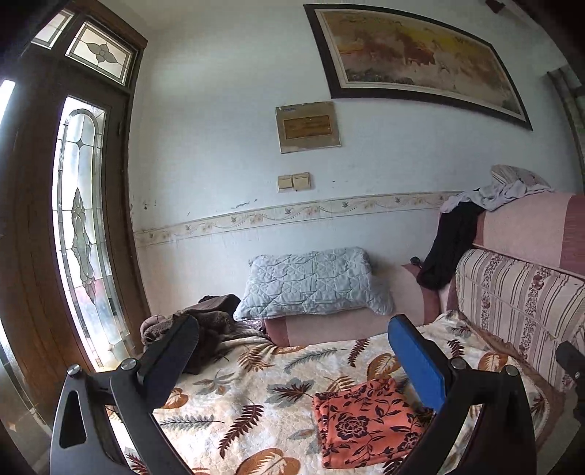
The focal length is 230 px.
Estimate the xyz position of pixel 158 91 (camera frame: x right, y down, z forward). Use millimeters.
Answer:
(-935, -1127, 1063)

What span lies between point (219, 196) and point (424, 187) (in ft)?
3.798

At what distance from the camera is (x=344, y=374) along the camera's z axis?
651 millimetres

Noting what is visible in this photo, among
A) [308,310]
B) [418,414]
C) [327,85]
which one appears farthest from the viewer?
[327,85]

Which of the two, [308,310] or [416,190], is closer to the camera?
[308,310]

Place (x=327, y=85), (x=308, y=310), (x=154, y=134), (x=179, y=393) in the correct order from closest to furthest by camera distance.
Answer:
1. (x=179, y=393)
2. (x=308, y=310)
3. (x=327, y=85)
4. (x=154, y=134)

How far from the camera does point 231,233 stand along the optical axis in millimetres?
1203

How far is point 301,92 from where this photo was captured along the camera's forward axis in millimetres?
1044

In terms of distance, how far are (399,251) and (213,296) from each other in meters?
1.078

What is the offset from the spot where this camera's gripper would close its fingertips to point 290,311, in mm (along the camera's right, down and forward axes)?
(-3, 201, 735)

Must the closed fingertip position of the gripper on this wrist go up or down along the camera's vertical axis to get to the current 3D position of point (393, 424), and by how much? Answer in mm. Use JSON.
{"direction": "down", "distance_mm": 358}

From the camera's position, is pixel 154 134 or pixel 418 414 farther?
pixel 154 134

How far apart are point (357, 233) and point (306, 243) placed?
271 millimetres

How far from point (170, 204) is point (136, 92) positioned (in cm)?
100.4

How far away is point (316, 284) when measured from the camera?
0.892 m

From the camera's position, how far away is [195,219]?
1.208m

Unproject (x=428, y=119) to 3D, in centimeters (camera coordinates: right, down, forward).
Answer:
(83.6, -81.1, 101.1)

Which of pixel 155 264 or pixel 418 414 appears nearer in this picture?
pixel 418 414

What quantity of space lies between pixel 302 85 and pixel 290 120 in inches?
9.97

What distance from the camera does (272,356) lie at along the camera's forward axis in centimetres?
81.9

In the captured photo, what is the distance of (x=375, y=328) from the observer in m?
0.875

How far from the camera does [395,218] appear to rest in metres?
1.121

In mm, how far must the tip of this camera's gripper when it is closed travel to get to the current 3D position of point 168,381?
80

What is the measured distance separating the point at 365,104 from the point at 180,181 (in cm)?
117.3

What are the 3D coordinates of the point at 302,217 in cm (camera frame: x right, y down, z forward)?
(5.8, -17.5, 116.0)

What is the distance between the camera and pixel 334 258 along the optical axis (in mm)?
1038

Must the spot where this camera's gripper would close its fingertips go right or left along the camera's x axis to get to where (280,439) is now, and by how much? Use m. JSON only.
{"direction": "left", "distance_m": 0.028}
